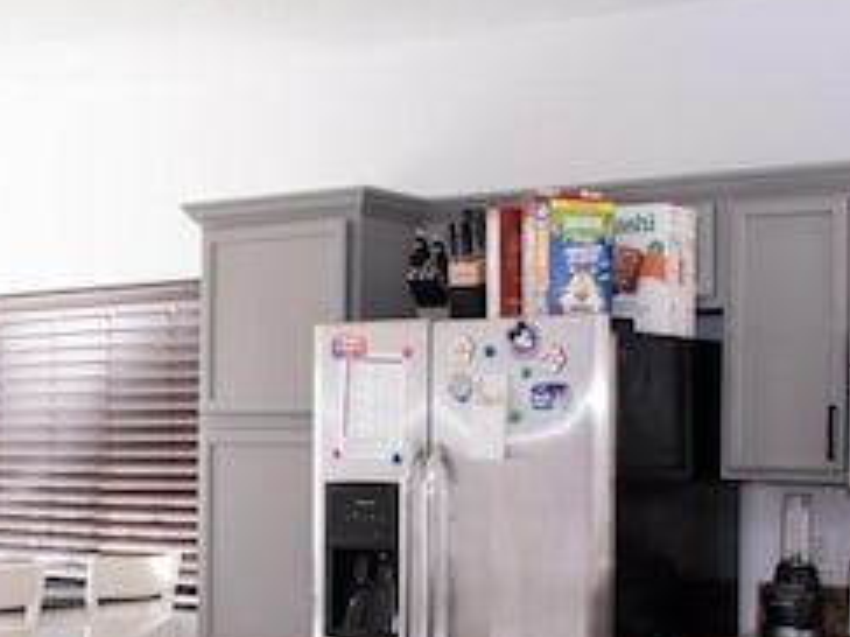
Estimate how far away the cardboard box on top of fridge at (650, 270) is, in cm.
421.9
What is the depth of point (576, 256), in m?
4.074
